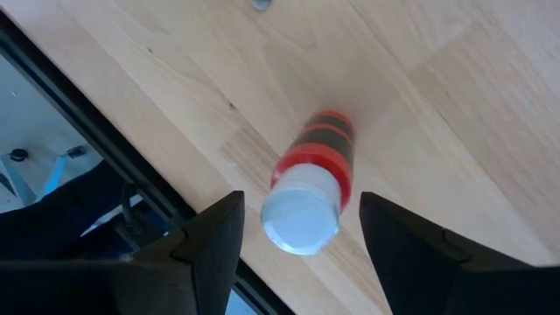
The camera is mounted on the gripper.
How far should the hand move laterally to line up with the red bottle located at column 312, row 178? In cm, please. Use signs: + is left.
-0.1
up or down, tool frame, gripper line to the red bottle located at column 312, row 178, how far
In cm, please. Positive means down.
-1.4
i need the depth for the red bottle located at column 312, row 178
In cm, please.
9.7
